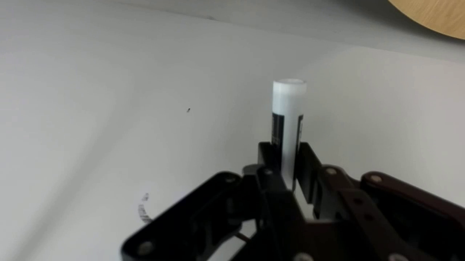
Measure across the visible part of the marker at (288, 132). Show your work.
Physical size ≈ 1.7 cm
Edges: (271, 131), (301, 134)
Size in pixels = √((301 - 271)² + (134 - 131)²) = 30 px
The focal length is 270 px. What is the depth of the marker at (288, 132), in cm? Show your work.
Depth = focal length · physical size / size in pixels = 270 · 1.7 / 30 = 15.3 cm
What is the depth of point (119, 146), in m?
0.247
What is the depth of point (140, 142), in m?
0.254
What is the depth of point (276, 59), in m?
0.401
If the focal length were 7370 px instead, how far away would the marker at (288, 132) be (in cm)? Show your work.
Depth = focal length · physical size / size in pixels = 7370 · 1.7 / 30 = 417.6 cm
